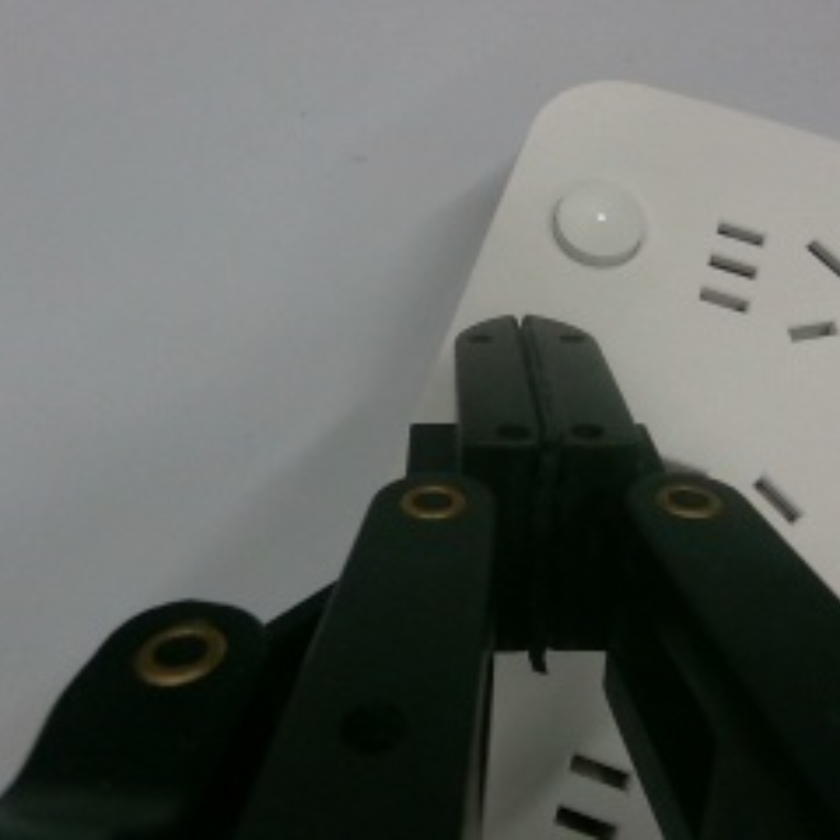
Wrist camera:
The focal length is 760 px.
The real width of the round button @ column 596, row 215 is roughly 1.4cm.
